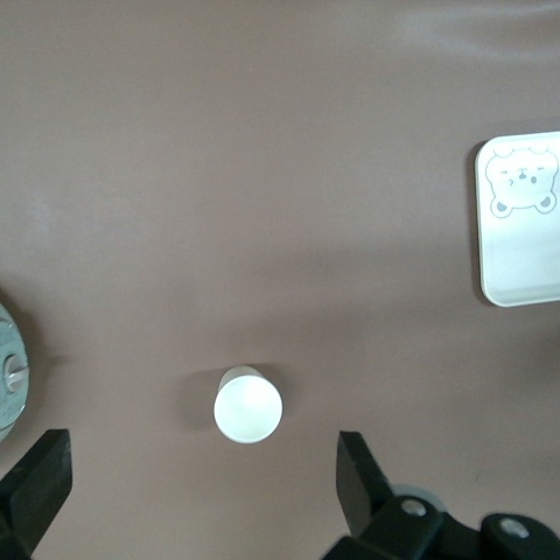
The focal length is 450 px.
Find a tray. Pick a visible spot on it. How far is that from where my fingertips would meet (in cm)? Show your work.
Where the fingertips would meet: pixel (204, 456), depth: about 16.4 cm
Tray: pixel (538, 183), depth: about 59.5 cm
Forward = object depth - fingertip depth = 59.5 - 16.4 = 43.1 cm
Right of the fingertips: about 41.7 cm
Down from the fingertips: about -19.7 cm
Straight-line distance = sqrt(forward^2 + right^2 + down^2) = sqrt(43.1^2 + 41.7^2 + (-19.7)^2) = 63.1 cm
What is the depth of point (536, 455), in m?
0.633
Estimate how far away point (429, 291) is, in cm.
60.0
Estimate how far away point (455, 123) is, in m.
0.583
